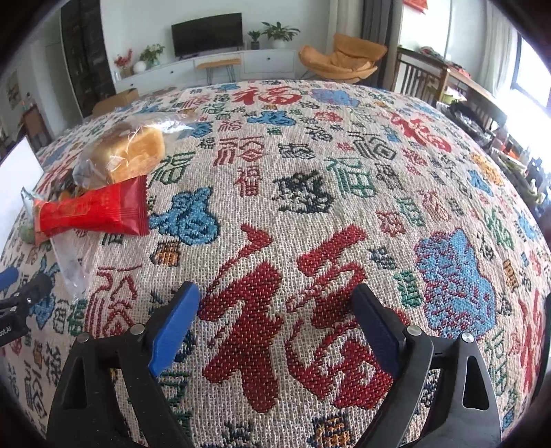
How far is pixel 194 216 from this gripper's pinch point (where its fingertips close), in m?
0.08

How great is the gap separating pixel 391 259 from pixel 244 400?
0.399ft

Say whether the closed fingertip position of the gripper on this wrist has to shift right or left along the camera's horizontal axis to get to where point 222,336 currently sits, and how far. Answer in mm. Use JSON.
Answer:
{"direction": "left", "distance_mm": 27}

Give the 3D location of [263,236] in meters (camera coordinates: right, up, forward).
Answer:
(-0.006, -0.005, 0.137)

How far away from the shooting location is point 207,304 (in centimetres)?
10.9

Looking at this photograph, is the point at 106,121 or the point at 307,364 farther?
the point at 106,121

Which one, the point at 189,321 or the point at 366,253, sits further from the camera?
the point at 366,253

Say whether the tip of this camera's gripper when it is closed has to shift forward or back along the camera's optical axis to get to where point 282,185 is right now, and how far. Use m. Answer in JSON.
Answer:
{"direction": "forward", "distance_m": 0.038}

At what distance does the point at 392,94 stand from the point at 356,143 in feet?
1.16

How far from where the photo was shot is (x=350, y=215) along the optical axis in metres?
0.15

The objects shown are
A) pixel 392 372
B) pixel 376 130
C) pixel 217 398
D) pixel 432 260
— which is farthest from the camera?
pixel 376 130

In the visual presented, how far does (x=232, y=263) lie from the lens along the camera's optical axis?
123mm

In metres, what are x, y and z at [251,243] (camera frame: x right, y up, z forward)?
(-0.013, -0.010, 0.133)

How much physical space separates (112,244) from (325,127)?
0.25 m

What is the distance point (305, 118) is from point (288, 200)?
0.15 m

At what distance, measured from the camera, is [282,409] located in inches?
2.94

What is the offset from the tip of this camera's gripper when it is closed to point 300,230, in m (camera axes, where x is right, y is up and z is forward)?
(0.017, 0.035, 0.011)

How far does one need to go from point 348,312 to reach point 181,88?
2814 mm

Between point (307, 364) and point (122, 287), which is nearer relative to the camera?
point (307, 364)

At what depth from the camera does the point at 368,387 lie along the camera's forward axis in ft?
0.26

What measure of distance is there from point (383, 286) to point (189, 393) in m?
0.12

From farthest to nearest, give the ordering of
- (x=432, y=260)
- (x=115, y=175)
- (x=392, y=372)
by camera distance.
(x=115, y=175) > (x=432, y=260) > (x=392, y=372)

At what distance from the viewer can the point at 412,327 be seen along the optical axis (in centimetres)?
6.4

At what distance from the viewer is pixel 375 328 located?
76 mm

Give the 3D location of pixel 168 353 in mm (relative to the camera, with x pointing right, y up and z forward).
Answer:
(-41, -49, 66)

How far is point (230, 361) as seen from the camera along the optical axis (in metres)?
0.09

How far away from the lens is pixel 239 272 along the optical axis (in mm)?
120
